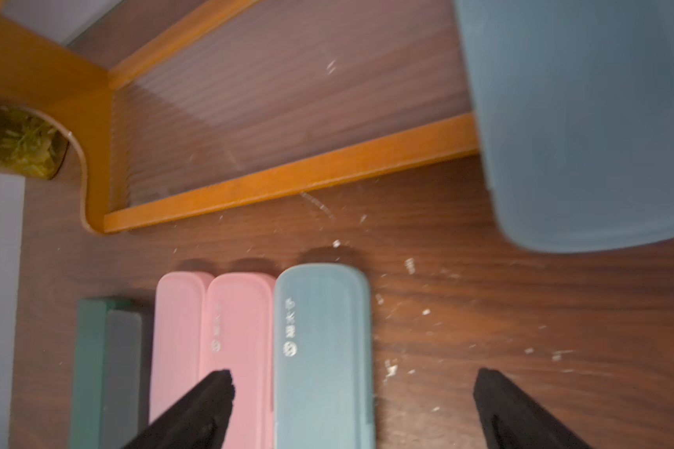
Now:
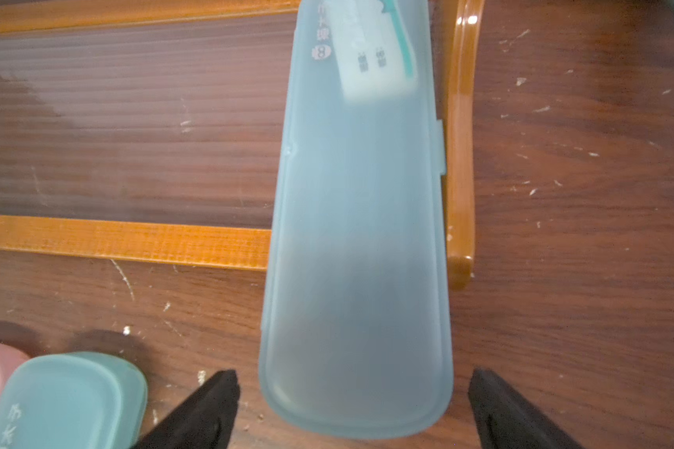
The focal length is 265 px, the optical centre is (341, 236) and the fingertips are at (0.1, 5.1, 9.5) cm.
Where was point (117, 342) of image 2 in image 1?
[332, 253]
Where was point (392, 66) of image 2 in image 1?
out of view
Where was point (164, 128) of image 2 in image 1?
[313, 76]
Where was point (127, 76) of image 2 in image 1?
[266, 45]
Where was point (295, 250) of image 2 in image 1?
[497, 112]
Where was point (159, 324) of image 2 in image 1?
[361, 233]
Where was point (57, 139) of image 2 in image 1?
[232, 119]
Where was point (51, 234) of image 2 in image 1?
[270, 181]
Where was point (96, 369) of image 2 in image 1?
[334, 267]
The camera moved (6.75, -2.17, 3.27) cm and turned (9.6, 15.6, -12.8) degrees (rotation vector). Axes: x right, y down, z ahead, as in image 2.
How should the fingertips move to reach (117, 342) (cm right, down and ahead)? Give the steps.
In image 1: (332, 253)
Lens distortion: small
Without the rotation = (332, 253) rotated by (-9.6, -15.6, 12.8) degrees = (247, 289)
Shift in x = 247 - 117 = 130 px
Pixels from centre = 247 - 341 = -94 px
Depth = (focal length · move right - pixels from centre · move ahead) / shift = (265 · 6.75 - (-94) · 3.27) / 130 = (1788.75 - (-307.38)) / 130 = 2096.13 / 130 = 16.1 cm
Right of the camera ≈ -13.7 cm
Down from the camera ≈ 6.1 cm
From the fingertips = (right, down, depth) - fingertips = (-13.7, 6.1, 16.1) - (0.1, 5.1, 9.5) = (-13.8, 1.0, 6.6) cm
Between the fingers? no
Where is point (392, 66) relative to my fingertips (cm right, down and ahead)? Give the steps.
In image 1: out of view, so can't triangulate
Depth ≈ 13.0 cm
Right of the camera ≈ 2.5 cm
Down from the camera ≈ -7.8 cm
From the fingertips = (right, down, depth) - fingertips = (2.5, -7.8, 13.0) - (0.1, 5.1, 9.5) = (2.4, -12.9, 3.5) cm
Between the fingers? no
